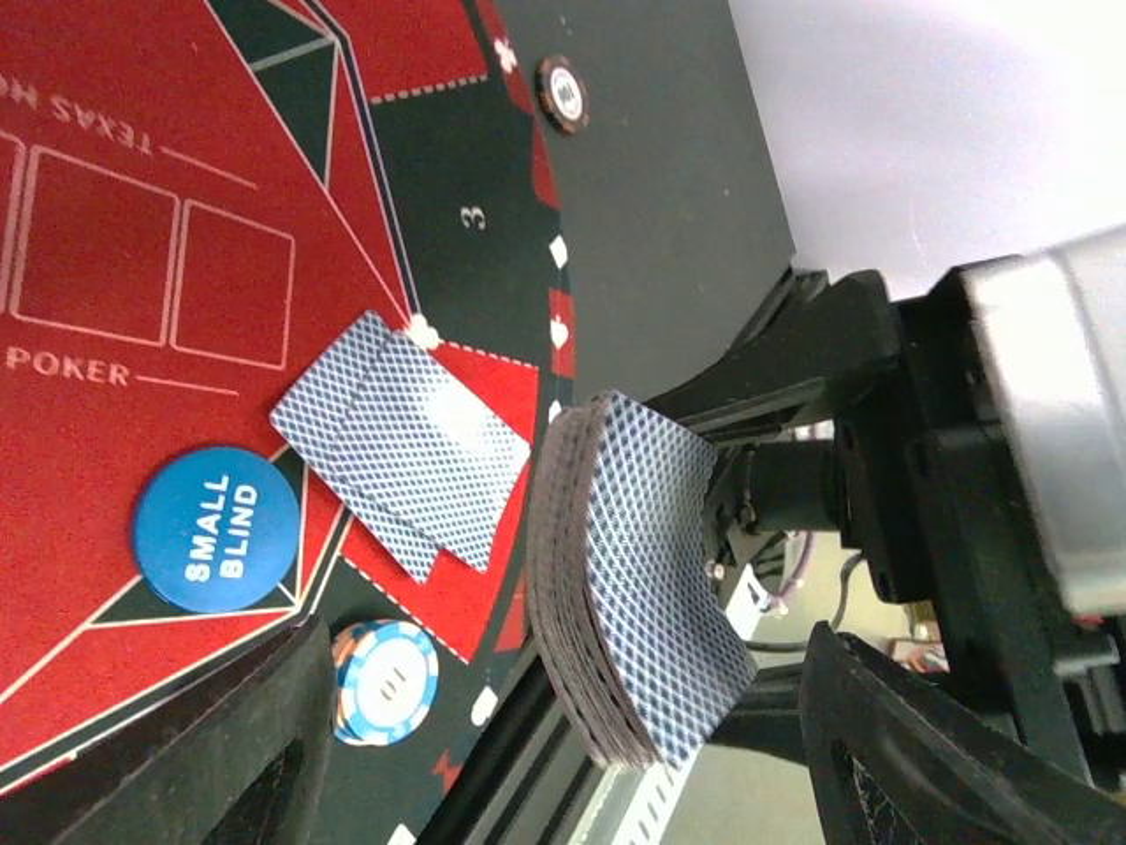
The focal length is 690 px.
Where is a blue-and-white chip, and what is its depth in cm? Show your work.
Location: (387, 678)
Edges: (387, 620), (387, 745)
Apparent size = 745 - 620 = 125 px
Physical size ≈ 4.1 cm
Distance from the camera = focal length * physical size / apparent size = 690 * 4.1 / 125 = 22.6 cm
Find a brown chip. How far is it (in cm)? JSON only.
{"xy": [563, 92], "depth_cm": 35.8}
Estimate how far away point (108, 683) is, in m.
0.179
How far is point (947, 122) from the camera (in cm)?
56.3
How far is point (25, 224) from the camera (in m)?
0.172
